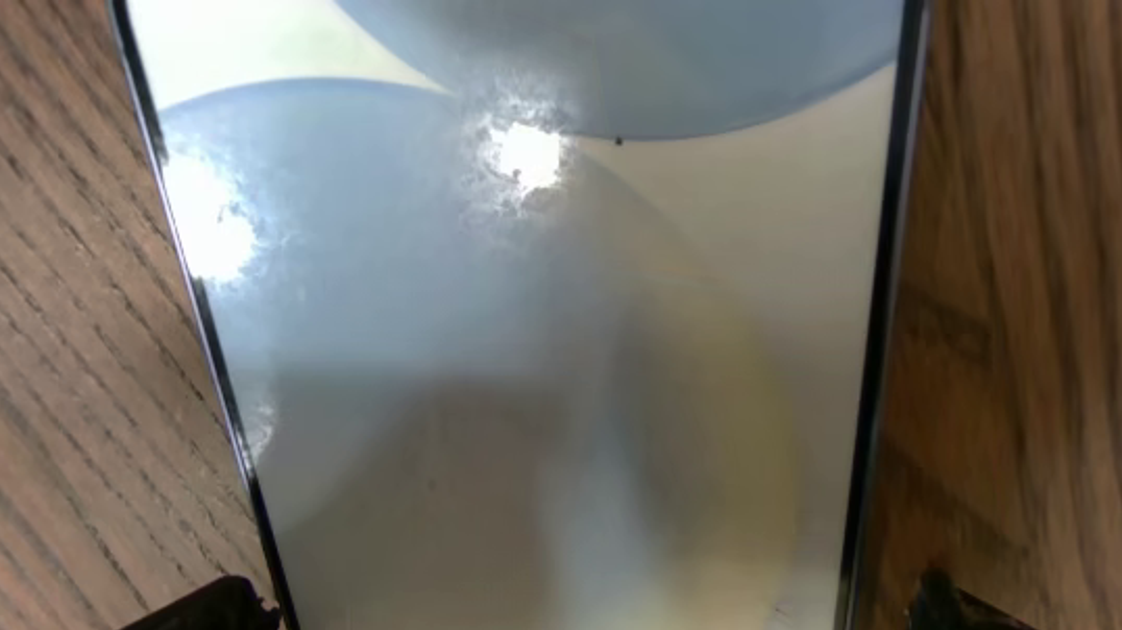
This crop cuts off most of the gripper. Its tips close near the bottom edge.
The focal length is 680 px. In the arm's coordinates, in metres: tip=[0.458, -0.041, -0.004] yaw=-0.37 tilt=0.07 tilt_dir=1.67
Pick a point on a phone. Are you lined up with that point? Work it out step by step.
Phone: pixel (534, 207)
Where the gripper would land: (587, 616)
Gap right in the picture ~ -0.006 m
Gap up in the picture ~ 0.057 m
Picture right, in the arm's axes = (cos(yaw), sin(yaw)) = (cos(-0.37), sin(-0.37)) = (0.932, -0.362)
Picture up, in the arm's axes = (-sin(yaw), cos(yaw)) = (0.362, 0.932)
Move = gap right * picture right + gap up * picture up = -0.006 * (0.932, -0.362) + 0.057 * (0.362, 0.932) = (0.015, 0.055) m
Target = tip + move = (0.458, -0.041) + (0.015, 0.055) = (0.473, 0.014) m
Length of the move = sqrt(0.015**2 + 0.055**2) = 0.057 m
Lined up (within 0.02 m)? 0.057 >= 0.02, so no
